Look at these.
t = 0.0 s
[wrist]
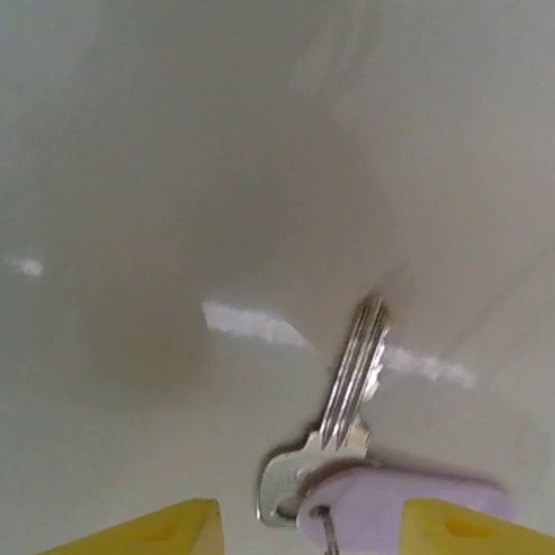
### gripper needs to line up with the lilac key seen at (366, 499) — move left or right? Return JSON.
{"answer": "right"}

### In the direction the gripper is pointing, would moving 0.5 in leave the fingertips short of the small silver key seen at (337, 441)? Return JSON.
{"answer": true}

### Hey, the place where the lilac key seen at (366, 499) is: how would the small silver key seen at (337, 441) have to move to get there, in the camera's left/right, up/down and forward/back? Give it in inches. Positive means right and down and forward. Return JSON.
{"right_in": 0.2, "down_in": 0.5, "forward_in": 0.3}

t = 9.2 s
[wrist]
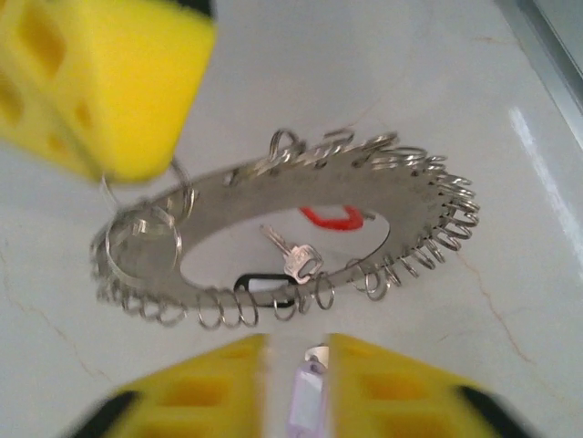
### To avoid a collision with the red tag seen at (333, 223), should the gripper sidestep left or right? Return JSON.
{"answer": "left"}

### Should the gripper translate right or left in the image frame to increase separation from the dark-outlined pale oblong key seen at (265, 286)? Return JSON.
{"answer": "right"}

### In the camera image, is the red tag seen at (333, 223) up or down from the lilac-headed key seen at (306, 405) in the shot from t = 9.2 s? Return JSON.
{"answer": "up"}

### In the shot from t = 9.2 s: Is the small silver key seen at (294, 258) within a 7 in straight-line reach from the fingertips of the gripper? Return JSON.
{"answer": true}

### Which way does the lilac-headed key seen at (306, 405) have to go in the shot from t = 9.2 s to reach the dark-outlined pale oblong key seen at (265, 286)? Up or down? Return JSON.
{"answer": "up"}

